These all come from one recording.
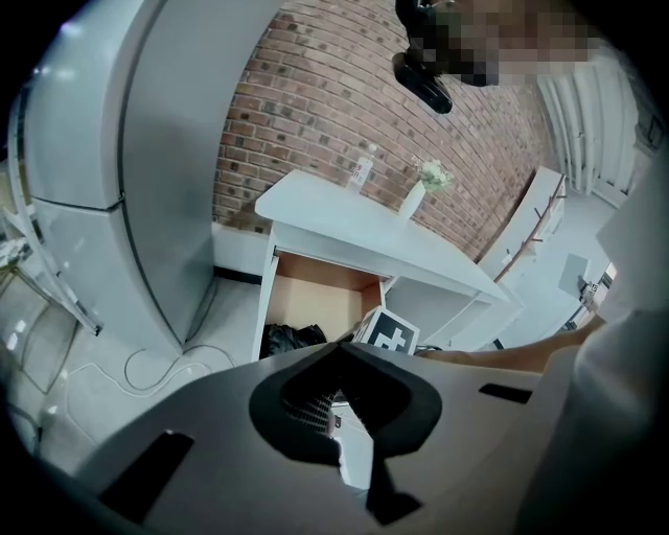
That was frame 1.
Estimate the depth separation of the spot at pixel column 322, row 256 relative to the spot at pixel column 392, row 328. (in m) 0.149 meters
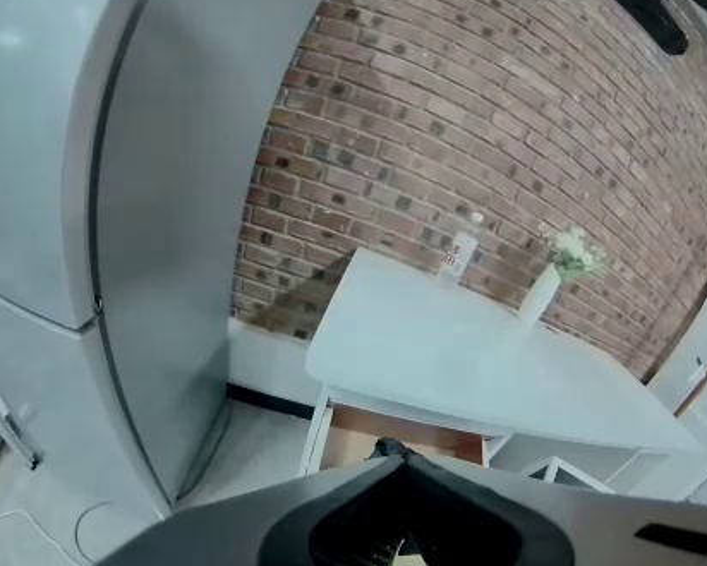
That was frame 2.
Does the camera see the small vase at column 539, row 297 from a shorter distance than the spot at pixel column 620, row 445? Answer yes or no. No
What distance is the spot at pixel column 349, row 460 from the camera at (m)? 0.379 meters
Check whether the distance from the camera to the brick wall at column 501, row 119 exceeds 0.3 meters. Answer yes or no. Yes
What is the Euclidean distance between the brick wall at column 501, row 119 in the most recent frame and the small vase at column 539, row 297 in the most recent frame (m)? 0.538 meters
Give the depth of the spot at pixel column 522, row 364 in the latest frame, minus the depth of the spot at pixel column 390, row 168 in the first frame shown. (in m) -0.290 meters
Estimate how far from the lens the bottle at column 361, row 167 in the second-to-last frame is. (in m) 0.577 meters
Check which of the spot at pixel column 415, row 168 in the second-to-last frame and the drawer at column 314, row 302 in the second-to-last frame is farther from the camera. The spot at pixel column 415, row 168 in the second-to-last frame
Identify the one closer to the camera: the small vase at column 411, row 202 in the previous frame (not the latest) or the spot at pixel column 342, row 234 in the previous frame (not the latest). The spot at pixel column 342, row 234 in the previous frame (not the latest)
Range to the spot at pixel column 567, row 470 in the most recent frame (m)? 0.113 meters
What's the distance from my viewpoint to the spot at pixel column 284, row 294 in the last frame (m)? 0.864 meters
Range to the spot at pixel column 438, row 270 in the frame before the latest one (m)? 0.332 meters
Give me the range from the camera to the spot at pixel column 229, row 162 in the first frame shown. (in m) 0.562 meters
